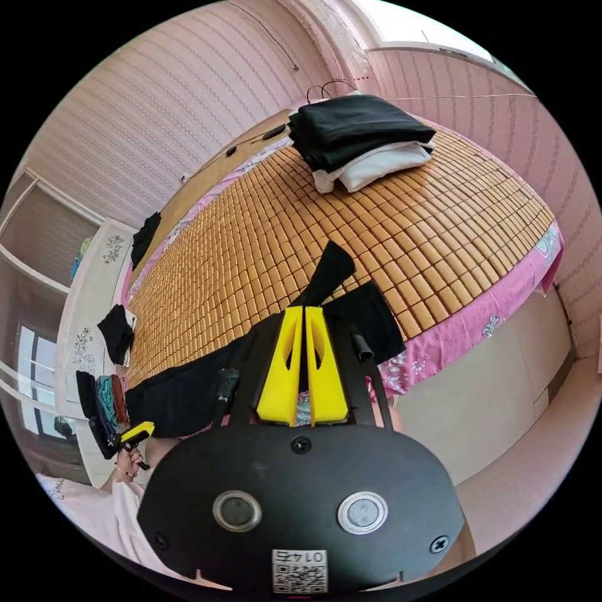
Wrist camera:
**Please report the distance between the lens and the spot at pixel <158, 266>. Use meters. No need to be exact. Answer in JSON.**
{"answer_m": 0.76}

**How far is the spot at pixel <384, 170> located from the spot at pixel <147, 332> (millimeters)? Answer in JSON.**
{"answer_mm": 1026}

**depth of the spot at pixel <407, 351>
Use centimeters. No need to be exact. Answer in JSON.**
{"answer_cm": 23}

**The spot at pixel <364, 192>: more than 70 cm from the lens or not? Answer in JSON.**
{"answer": false}

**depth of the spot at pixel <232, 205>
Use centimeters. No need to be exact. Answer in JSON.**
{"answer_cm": 56}

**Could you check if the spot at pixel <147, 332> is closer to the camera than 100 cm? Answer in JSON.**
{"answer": true}

